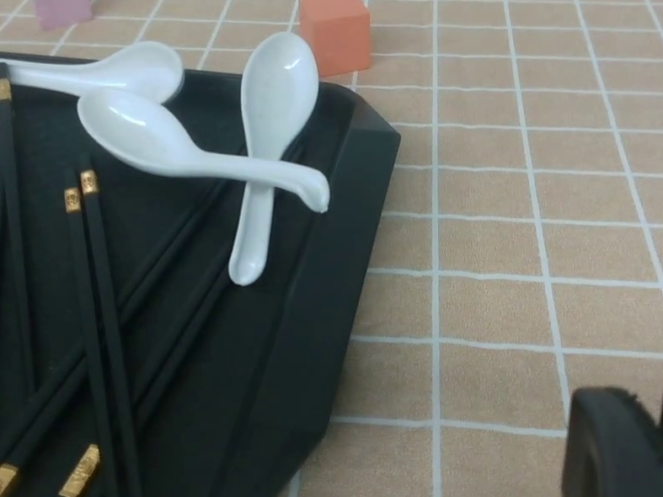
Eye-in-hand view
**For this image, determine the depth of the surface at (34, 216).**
15 in

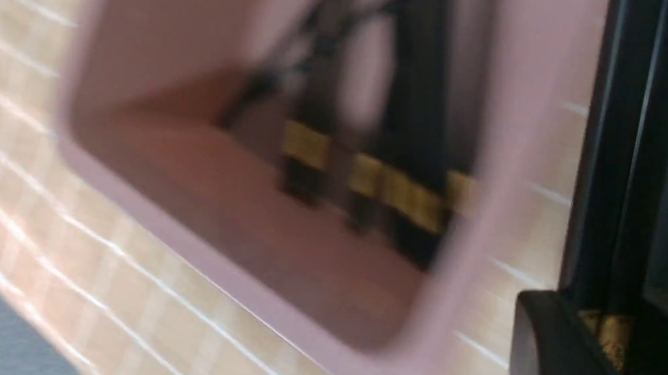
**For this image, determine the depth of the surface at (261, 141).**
14 in

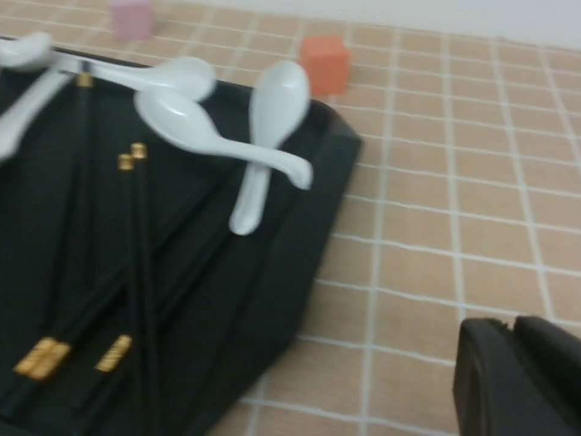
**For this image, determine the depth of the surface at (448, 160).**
16 in

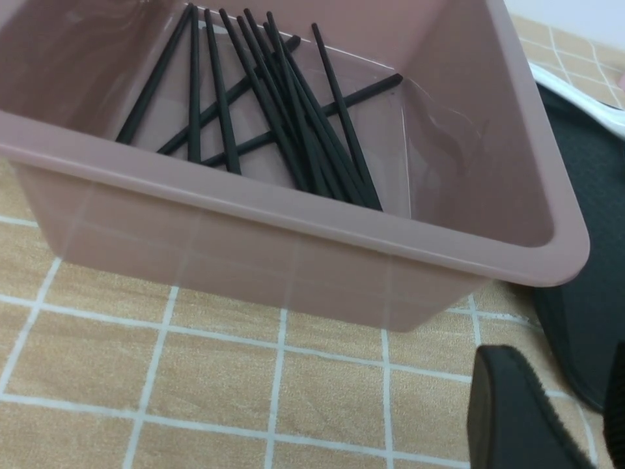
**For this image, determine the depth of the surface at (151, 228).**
8 in

